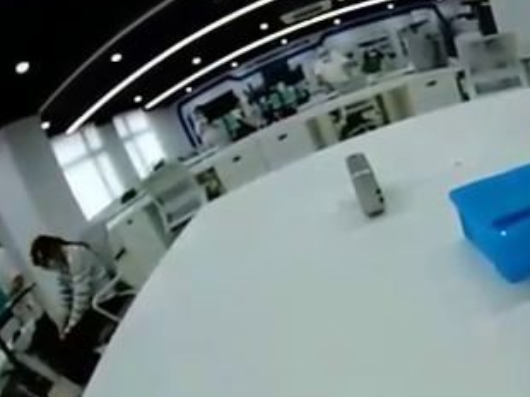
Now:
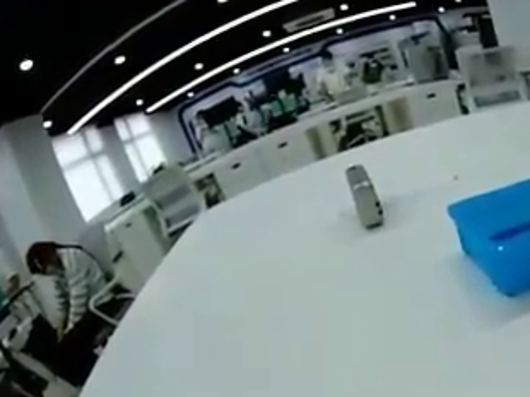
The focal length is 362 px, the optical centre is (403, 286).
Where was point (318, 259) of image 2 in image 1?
[319, 249]
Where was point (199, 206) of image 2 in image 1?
[200, 200]
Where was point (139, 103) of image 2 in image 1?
[137, 100]
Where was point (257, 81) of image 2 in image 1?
[255, 74]
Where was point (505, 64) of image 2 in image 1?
[505, 50]
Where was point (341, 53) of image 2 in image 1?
[339, 44]
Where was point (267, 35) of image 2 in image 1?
[264, 27]
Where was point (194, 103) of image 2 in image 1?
[192, 98]
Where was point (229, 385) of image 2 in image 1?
[231, 380]
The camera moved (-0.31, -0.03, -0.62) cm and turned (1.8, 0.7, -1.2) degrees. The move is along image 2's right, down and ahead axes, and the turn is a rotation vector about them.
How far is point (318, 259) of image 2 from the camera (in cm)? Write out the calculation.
In image 1: (319, 249)
Lens distortion: small
With the camera's turn undone = (319, 249) rotated by (-1.8, -0.7, 1.2) degrees = (315, 259)
Shift in x = 315 - 318 = -3 px, too small to triangulate
Estimated depth ~ 48.1 cm
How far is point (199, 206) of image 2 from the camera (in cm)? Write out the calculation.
In image 1: (200, 200)
Lens distortion: too large to triangulate
Estimated depth ~ 251.9 cm
